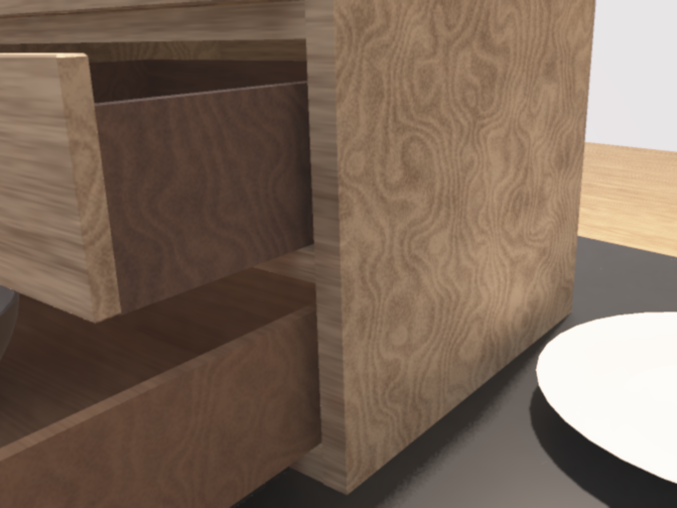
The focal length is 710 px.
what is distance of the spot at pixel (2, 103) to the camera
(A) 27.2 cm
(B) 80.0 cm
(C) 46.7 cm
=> A
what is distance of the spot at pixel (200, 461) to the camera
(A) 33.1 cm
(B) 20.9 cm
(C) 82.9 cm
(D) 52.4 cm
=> A
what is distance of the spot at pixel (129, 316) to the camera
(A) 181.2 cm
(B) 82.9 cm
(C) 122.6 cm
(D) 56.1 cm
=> D
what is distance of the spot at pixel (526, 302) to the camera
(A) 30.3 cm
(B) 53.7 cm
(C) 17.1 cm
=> B
